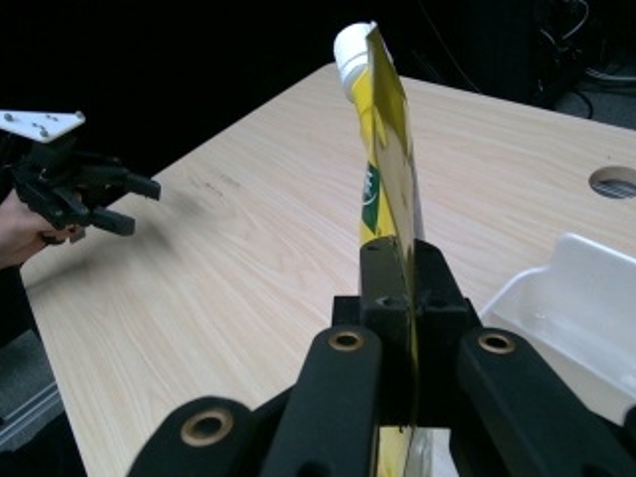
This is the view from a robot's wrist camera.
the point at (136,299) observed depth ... 50.5 centimetres
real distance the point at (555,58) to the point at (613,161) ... 130.6 centimetres
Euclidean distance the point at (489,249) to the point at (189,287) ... 31.9 centimetres
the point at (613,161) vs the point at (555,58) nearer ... the point at (613,161)
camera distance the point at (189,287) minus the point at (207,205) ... -10.0 centimetres
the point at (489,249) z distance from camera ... 39.3 centimetres
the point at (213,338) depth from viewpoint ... 42.5 centimetres
